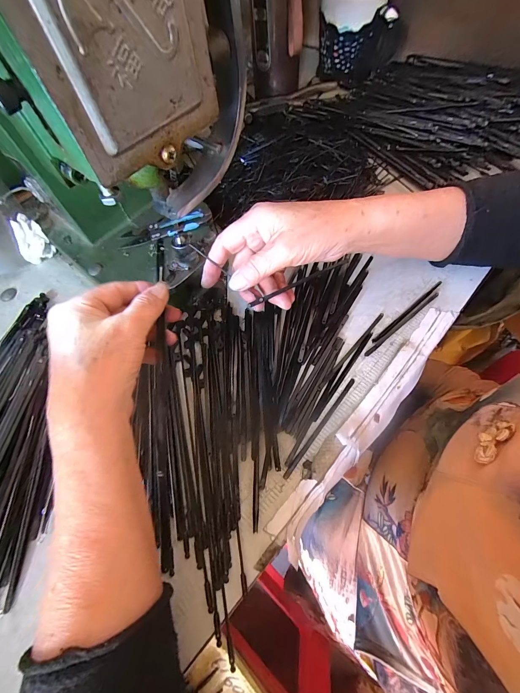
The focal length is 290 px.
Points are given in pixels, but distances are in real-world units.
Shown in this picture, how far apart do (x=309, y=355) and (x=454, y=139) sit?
1.088 ft

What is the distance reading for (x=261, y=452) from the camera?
23.4 centimetres

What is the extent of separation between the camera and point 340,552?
325 millimetres

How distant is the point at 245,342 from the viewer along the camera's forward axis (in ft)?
0.904

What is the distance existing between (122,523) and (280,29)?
22.51 inches

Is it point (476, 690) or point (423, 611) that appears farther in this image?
point (423, 611)

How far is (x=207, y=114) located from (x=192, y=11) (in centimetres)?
4.2

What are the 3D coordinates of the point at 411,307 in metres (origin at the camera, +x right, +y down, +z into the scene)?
(0.147, -0.038, 0.285)

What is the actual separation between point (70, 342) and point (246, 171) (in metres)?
0.305

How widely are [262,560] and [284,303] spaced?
0.651 ft

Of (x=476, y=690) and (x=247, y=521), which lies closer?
(x=476, y=690)

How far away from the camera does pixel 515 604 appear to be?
13.0cm

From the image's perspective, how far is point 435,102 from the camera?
14.87 inches

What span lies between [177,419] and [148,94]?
22.1 centimetres

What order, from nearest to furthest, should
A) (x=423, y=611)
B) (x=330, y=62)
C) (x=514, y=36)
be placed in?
(x=423, y=611)
(x=514, y=36)
(x=330, y=62)

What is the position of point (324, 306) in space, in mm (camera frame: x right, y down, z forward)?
(63, -39, 287)

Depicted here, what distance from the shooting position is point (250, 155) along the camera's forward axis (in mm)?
371

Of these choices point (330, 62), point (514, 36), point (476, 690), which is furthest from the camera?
point (330, 62)

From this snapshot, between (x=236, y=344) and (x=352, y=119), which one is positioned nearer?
(x=236, y=344)

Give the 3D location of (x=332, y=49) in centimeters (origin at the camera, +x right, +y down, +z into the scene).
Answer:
(10.8, -44.2, 43.6)

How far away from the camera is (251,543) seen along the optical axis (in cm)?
20.9

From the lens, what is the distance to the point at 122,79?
5.32 inches

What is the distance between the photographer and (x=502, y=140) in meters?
0.348
